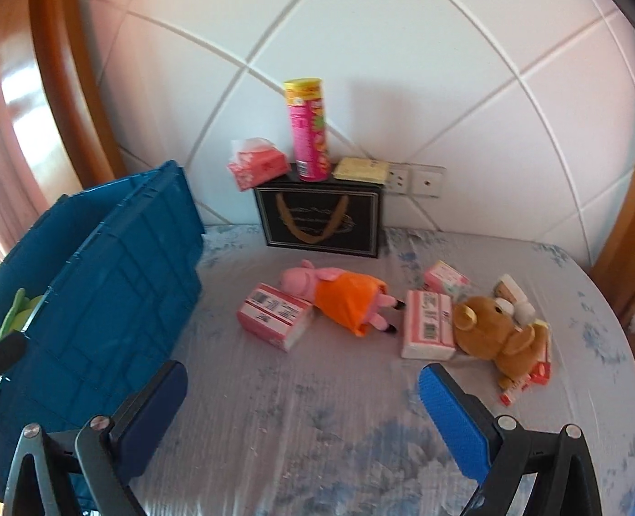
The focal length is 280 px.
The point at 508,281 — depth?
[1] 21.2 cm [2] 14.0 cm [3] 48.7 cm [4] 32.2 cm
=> [3]
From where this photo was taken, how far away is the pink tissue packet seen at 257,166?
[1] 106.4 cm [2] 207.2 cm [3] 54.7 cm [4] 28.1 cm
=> [3]
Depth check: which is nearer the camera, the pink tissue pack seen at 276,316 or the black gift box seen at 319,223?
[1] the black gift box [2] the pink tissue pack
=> [2]
